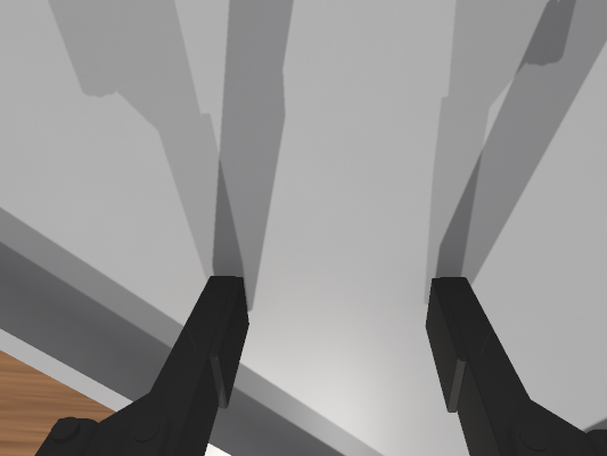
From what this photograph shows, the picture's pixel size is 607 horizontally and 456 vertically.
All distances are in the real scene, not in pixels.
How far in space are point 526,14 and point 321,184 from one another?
0.194 feet

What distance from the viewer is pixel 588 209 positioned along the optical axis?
0.366ft

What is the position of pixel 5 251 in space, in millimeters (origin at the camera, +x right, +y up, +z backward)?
(-85, -7, -124)

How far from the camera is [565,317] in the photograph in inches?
5.08

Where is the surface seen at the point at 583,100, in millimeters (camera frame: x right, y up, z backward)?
(66, 30, -98)

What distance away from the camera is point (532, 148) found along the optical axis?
10.4 cm

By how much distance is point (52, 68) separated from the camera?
0.100 m

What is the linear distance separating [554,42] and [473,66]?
1.8cm

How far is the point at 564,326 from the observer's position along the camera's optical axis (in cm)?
13.1

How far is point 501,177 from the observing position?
10.8 cm

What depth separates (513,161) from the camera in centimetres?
10.6

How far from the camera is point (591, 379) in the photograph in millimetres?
141

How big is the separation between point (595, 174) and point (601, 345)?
62mm
